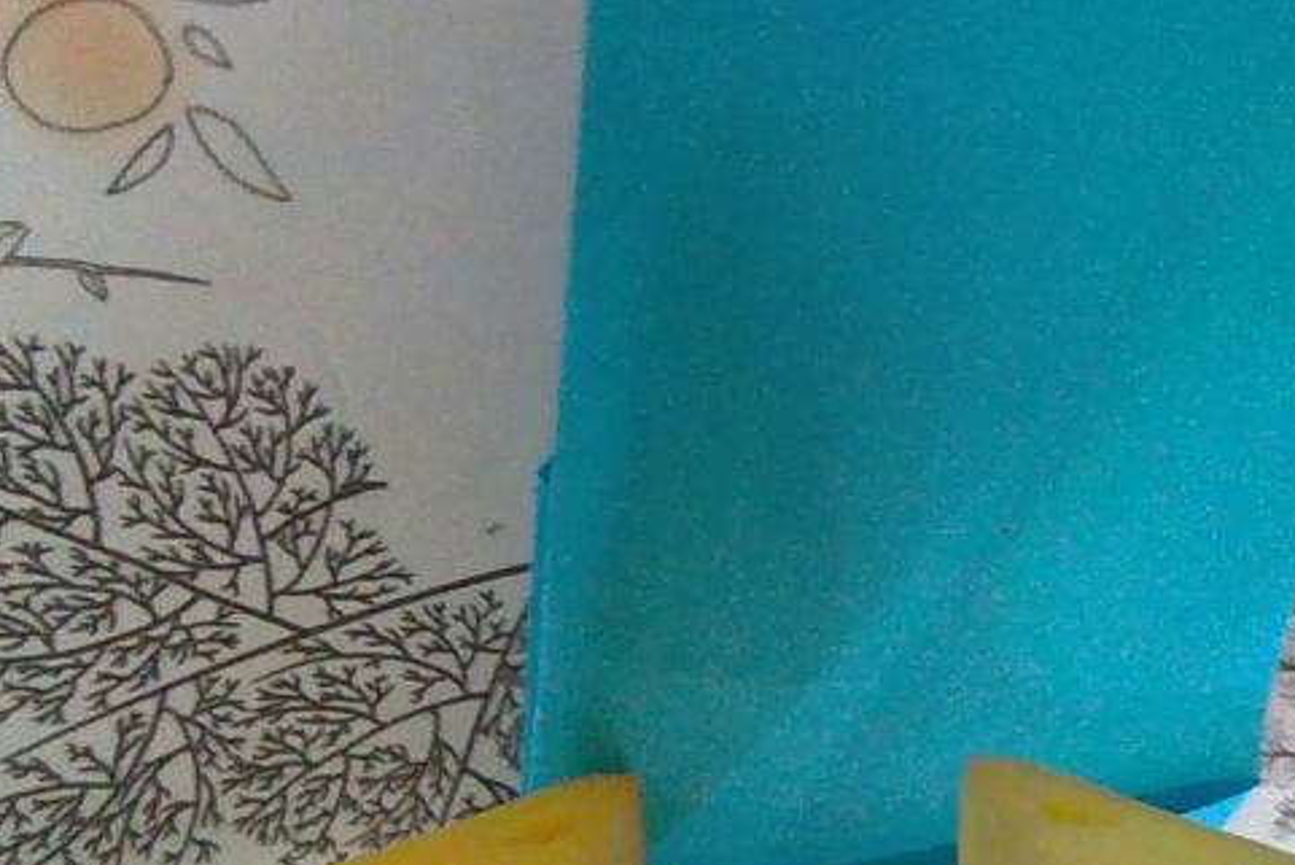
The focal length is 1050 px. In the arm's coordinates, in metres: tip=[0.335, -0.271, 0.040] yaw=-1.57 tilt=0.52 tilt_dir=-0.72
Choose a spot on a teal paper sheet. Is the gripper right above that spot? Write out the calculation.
Teal paper sheet: at (1024, 114)
Going straight down, the gripper lands at: (786, 796)
Error right in the picture ≈ 0.021 m
Error up in the picture ≈ 0.062 m
Picture right, in the arm's axes = (cos(yaw), sin(yaw)) = (cos(-1.57), sin(-1.57)) = (0.001, -1.000)
Picture up, in the arm's axes = (-sin(yaw), cos(yaw)) = (1.000, 0.001)
Move = error right · picture right + error up · picture up = 0.021 · (0.001, -1.000) + 0.062 · (1.000, 0.001) = (0.062, -0.021) m
New position = tip + move = (0.335, -0.271) + (0.062, -0.021) = (0.397, -0.292) m
Distance to move = √(0.062² + (-0.021)²) = 0.065 m
Lined up (within 0.02 m)? 0.065 ≥ 0.02, so no
